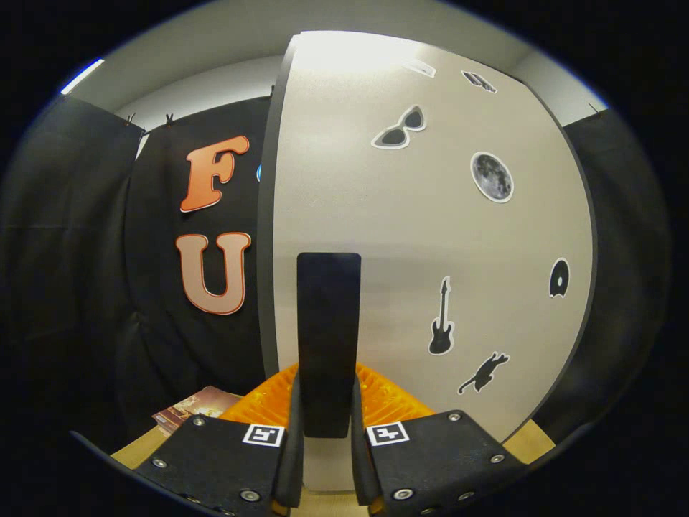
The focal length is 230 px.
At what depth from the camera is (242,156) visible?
2.128 feet

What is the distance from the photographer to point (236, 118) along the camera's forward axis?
678 millimetres

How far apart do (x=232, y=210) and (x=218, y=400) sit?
1.985 ft

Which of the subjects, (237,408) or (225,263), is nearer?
(237,408)

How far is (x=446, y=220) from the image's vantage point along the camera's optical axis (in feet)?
0.490

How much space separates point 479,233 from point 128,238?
1.002 m

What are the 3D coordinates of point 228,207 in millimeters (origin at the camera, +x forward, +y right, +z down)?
(624, -340, -179)

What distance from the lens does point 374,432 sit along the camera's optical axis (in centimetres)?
5.9

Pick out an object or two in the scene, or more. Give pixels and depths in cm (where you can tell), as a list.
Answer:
- tabletop [138, 449]
- booklet [195, 407]: 36.4 cm
- shoe cabinet door [428, 237]

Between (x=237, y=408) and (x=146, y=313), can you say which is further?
(x=146, y=313)

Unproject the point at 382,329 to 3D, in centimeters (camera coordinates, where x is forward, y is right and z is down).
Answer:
(15.1, 2.7, 5.5)

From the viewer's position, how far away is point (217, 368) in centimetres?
60.3

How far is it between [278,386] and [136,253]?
2.859ft

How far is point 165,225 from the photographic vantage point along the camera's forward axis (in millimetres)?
629

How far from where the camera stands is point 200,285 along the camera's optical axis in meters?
0.604

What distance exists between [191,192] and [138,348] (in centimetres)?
67.1

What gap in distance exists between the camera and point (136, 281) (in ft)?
1.911
